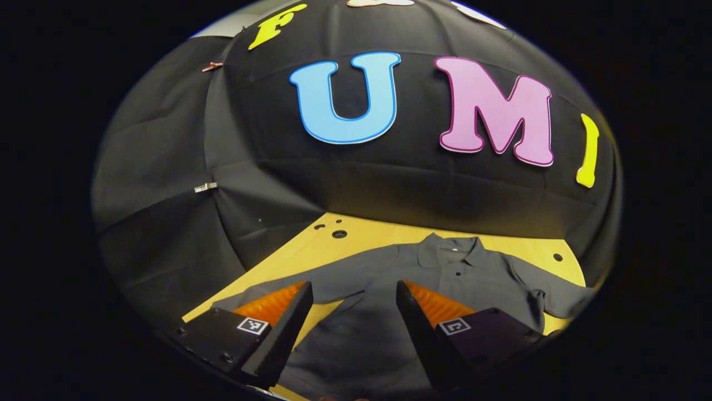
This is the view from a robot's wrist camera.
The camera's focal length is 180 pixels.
Relative to the camera, the point at (450, 152) sits at a depth of 386 mm.
Of the pair the point at (450, 191) and the point at (328, 244), the one farther out is the point at (328, 244).
The estimated depth of the point at (226, 113) from the camera is 529 mm.
The point at (215, 122) sits deeper in the scene than the point at (363, 77), by 161 mm.
The range from the camera to the point at (418, 82) is 315 mm.
